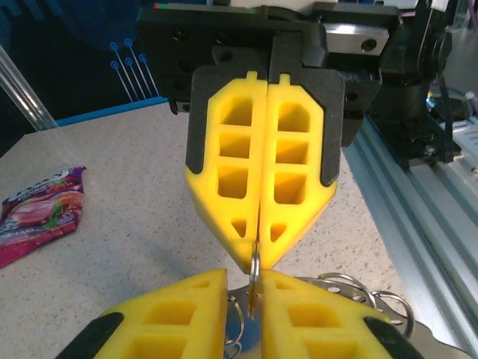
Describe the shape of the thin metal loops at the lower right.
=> They are round rings.
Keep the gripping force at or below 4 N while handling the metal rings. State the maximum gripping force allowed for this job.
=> The maximum gripping force allowed is 4 N.
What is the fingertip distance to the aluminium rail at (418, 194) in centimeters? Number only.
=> 29.2
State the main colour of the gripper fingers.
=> Yellow
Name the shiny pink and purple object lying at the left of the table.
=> A snack or sweet packet
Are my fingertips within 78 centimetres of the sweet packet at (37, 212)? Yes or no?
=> yes
